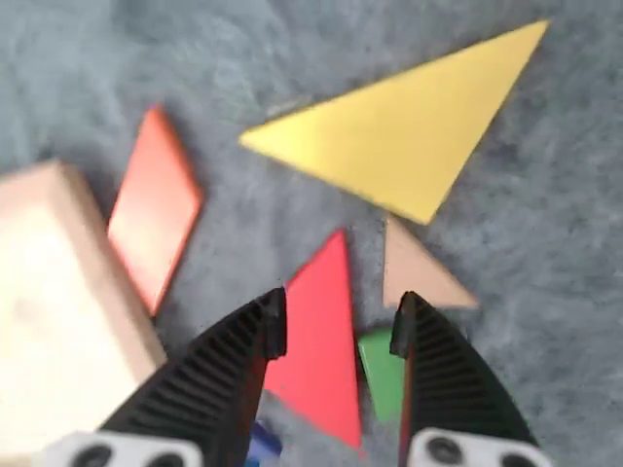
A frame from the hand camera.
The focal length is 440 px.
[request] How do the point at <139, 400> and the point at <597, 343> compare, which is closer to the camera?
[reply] point at <139, 400>
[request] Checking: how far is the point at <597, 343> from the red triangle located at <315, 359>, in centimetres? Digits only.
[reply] 10.5
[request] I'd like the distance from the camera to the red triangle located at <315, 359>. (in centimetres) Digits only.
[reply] 16.6
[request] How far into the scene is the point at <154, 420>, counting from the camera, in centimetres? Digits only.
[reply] 7.9
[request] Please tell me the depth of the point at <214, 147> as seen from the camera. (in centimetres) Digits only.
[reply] 14.8
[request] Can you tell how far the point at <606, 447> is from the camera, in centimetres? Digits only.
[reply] 18.0
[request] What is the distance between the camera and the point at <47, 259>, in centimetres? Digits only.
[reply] 15.9
